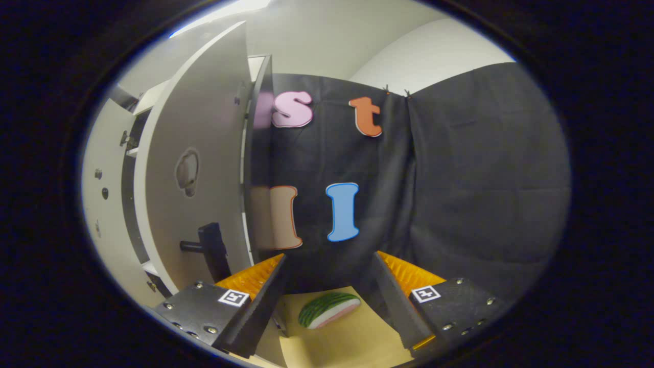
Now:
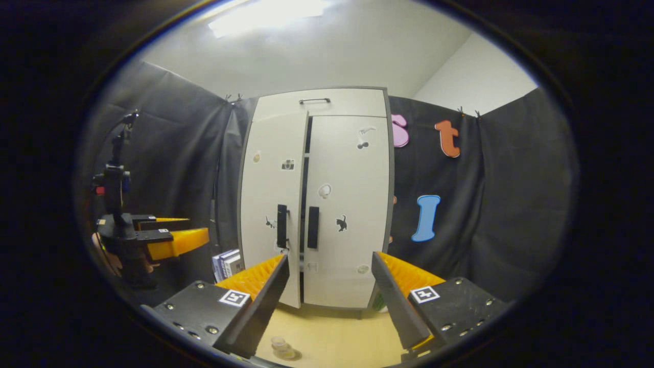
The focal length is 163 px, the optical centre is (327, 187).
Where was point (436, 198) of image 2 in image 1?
[353, 186]
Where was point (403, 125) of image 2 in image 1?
[307, 103]
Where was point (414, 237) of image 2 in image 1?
[330, 236]
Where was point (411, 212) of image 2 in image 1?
[320, 205]
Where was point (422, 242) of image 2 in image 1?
[343, 241]
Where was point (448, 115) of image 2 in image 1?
[369, 92]
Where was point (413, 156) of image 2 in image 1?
[318, 137]
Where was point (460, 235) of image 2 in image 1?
[393, 228]
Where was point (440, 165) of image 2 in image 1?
[354, 147]
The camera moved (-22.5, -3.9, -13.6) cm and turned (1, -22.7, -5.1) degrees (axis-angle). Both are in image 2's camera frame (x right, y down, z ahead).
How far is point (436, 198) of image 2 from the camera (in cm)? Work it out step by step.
Same point in image 1: (353, 186)
Lens distortion: too large to triangulate
Depth by eye ≈ 78.8 cm
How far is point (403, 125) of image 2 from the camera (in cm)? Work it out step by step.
Same point in image 1: (307, 103)
Lens distortion: too large to triangulate
Depth by eye ≈ 81.1 cm
